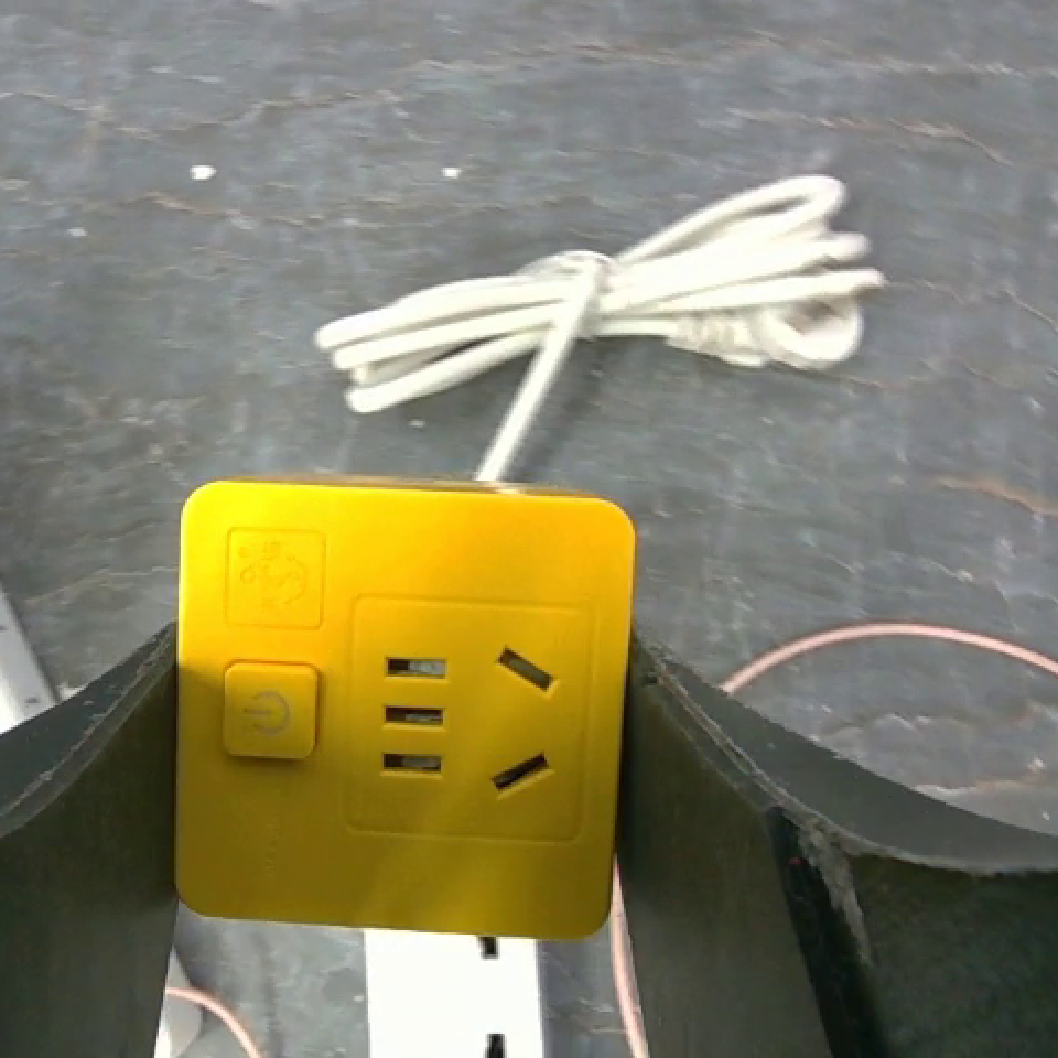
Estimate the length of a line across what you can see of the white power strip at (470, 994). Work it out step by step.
True size ~ 4.9 cm
Edge pixels: (366, 994), (538, 994)
Apparent size = 538 - 366 = 172 px
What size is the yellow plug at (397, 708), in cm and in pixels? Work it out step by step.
True size ~ 5.8 cm
Edge pixels: (385, 926), (411, 484)
Apparent size = sqrt((411 - 385)**2 + (926 - 484)**2) = 443 px
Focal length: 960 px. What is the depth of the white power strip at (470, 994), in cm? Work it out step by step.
Distance from the camera = focal length * true size / apparent size = 960 * 4.9 / 172 = 27.3 cm
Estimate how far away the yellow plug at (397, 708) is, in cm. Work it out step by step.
Distance from the camera = focal length * true size / apparent size = 960 * 5.8 / 443 = 12.6 cm
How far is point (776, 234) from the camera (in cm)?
29.0
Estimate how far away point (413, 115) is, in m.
0.357
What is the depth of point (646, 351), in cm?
32.4
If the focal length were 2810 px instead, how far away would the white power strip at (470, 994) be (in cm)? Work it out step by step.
Distance from the camera = focal length * true size / apparent size = 2810 * 4.9 / 172 = 80.1 cm
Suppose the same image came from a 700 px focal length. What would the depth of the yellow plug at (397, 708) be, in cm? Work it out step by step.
Distance from the camera = focal length * true size / apparent size = 700 * 5.8 / 443 = 9.2 cm
